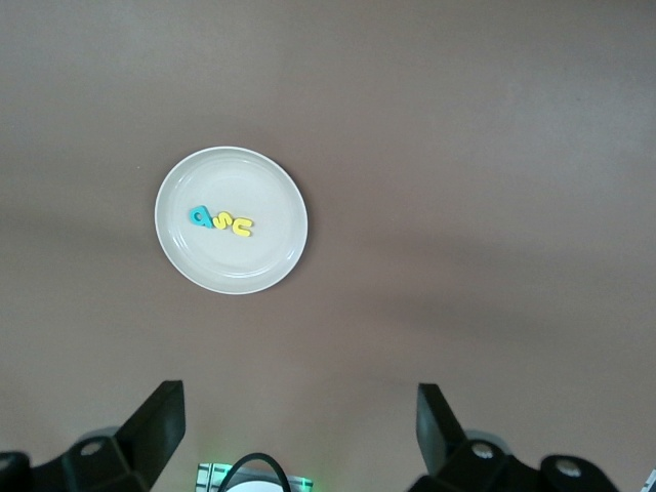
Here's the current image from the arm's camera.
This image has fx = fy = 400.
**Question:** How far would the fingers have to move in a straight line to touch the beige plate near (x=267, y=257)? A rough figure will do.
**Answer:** Approx. 40cm.

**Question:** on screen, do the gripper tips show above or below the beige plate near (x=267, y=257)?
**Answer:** Below.

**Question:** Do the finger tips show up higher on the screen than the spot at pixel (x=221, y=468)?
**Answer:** Yes.

